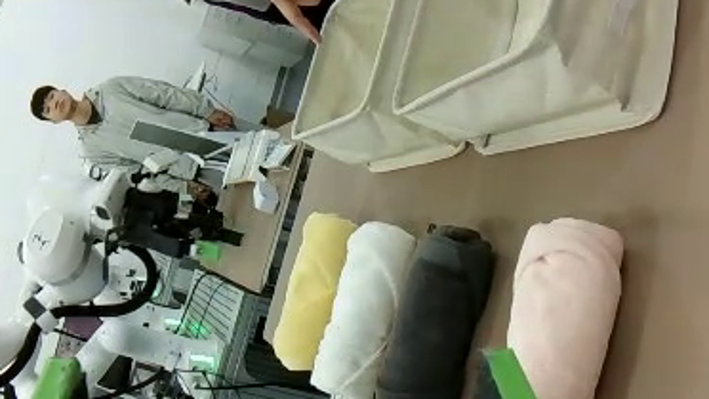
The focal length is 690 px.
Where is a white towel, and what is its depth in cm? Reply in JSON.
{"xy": [351, 350], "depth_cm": 77.1}
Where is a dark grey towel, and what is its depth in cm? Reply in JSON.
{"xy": [448, 283], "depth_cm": 62.9}
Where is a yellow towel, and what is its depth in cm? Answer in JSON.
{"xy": [324, 231], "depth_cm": 98.2}
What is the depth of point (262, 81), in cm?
491.1
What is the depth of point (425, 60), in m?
0.739
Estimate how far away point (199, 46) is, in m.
4.741
